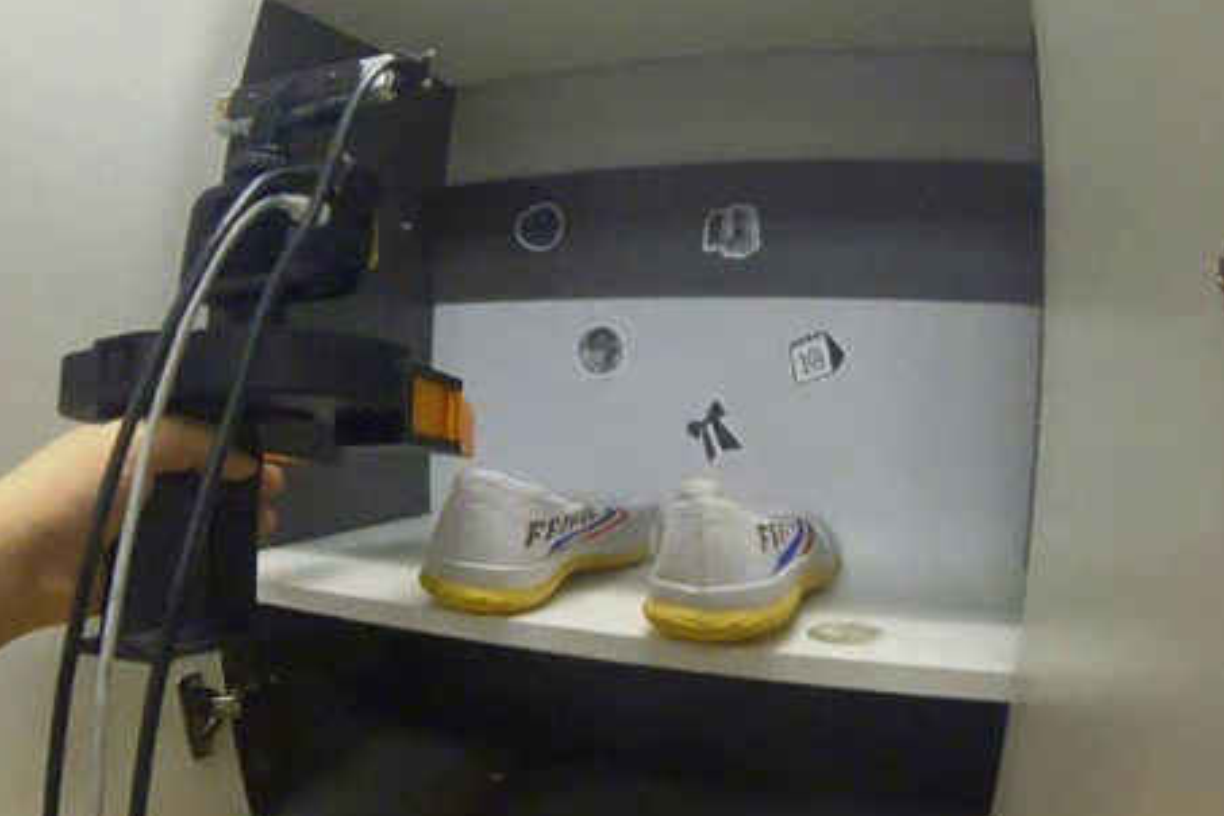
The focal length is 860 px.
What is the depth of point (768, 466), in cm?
64.0
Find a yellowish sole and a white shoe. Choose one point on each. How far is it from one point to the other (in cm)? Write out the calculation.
Yellowish sole: pixel (490, 601), depth ≈ 42.2 cm
White shoe: pixel (741, 560), depth ≈ 37.3 cm
Difference across the image ≈ 12.8 cm
Depth difference = 42.2 − 37.3 = 4.9 cm
Distance = √(difference across the image² + depth difference²) = √(12.8² + 4.9²) = 13.7 cm
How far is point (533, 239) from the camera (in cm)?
65.6
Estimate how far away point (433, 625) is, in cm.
44.1
